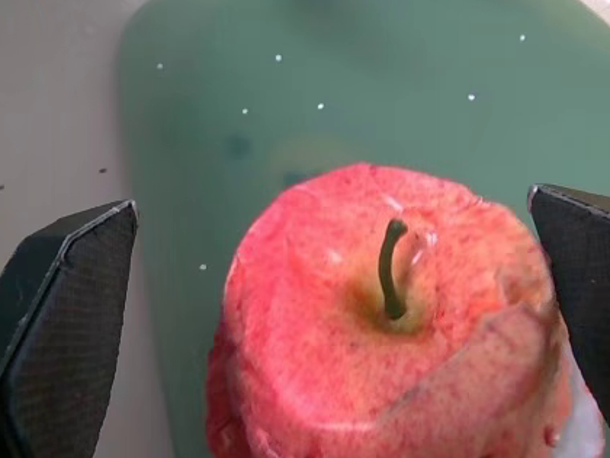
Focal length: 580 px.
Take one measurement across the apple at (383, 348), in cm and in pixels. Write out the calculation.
Real size ≈ 5.5 cm
Endpoints: (214, 348), (568, 348)
Apparent size = 568 - 214 = 354 px
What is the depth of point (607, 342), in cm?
7.8
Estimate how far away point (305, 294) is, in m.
0.092
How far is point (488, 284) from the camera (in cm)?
8.7
